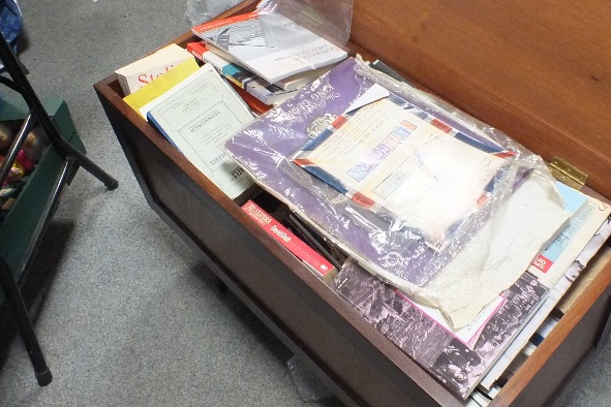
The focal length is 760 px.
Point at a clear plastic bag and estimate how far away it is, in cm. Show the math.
Location: (354, 216)
Endpoints: (257, 120), (527, 259)
Size in the image = sqrt((527 - 257)^2 + (259 - 120)^2) = 304 px
True size ≈ 46.2 cm
Distance = focal length * true size / size in the image = 760 * 46.2 / 304 = 115.5 cm
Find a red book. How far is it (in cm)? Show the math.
Location: (289, 240)
Endpoints: (245, 204), (331, 275)
Size in the image = sqrt((331 - 245)^2 + (275 - 204)^2) = 112 px
True size ≈ 16.7 cm
Distance = focal length * true size / size in the image = 760 * 16.7 / 112 = 113.3 cm
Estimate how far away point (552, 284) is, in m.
1.059
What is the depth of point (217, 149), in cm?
126.0
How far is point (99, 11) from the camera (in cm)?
247.2
